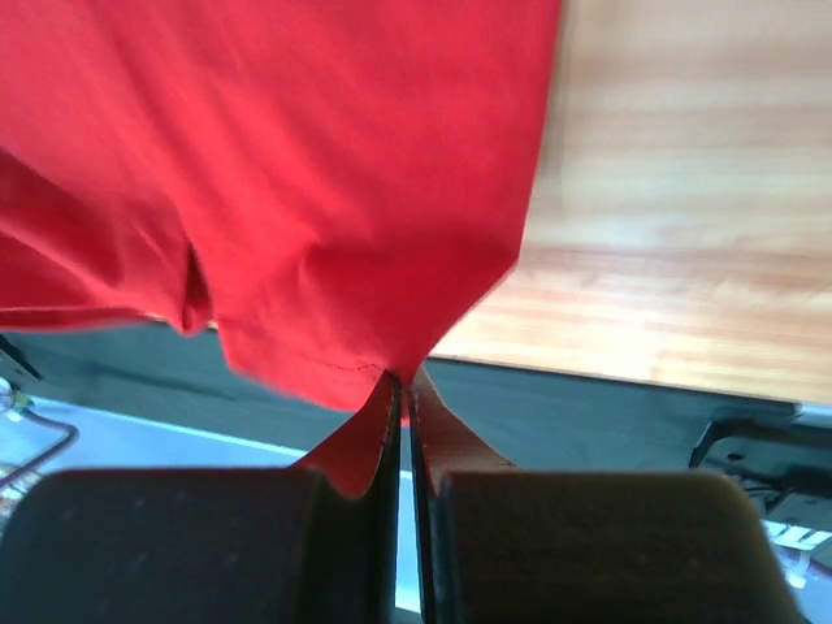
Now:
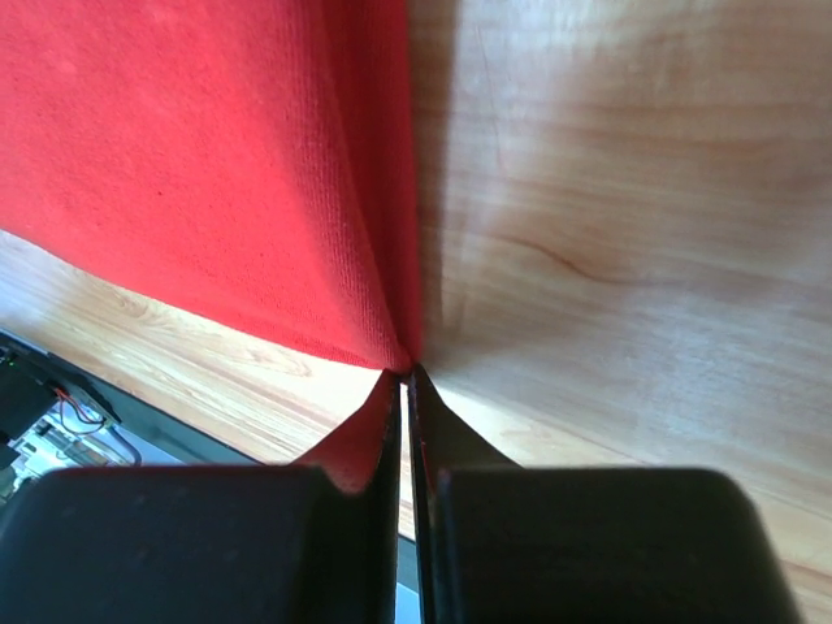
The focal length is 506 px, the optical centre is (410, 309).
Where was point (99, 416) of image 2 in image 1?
[6, 385]
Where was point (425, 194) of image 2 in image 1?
moved
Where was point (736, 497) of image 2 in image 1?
on the gripper
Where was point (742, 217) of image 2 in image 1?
out of view
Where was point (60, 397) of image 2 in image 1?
out of view
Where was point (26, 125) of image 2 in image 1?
out of view
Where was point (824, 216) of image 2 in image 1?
out of view
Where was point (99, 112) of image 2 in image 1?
out of view
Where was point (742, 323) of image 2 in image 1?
out of view
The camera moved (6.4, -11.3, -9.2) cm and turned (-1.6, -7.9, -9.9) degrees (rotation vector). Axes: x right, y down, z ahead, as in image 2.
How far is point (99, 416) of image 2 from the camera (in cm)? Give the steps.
Same point in image 1: (6, 385)
Lens distortion: small
With the camera's turn undone = (6, 385) rotated by (1.6, 7.9, 9.9) degrees = (105, 306)
Parallax in y = 306 - 416 = -110 px
Pixels from centre = 306 - 309 = -3 px
Depth = (focal length * move down - pixels from centre * move ahead) / parallax = (506 * (-11.3) - (-3) * (-9.2)) / (-110) = (-5717.8 - 27.6) / (-110) = -5745.4 / (-110) = 52.2 cm
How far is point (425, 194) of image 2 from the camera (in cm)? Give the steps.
Same point in image 1: it moved, so can't triangulate
Depth ≈ 9.7 cm
